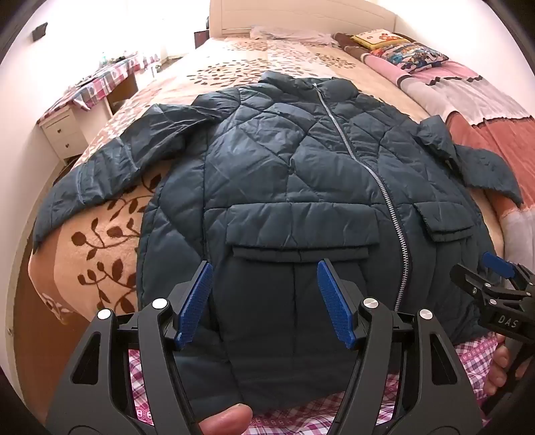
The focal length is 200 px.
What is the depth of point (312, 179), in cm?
21.3
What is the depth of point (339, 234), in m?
0.18
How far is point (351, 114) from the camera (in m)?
0.36
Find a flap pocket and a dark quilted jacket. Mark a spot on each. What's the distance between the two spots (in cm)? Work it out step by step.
Flap pocket: pixel (274, 231), depth: about 17.9 cm
Dark quilted jacket: pixel (264, 192), depth: about 20.4 cm
Difference in the image plane: about 3.8 cm
Depth difference = 20.4 - 17.9 = 2.5 cm
Total distance = sqrt(difference in the image plane^2 + depth difference^2) = sqrt(3.8^2 + 2.5^2) = 4.5 cm
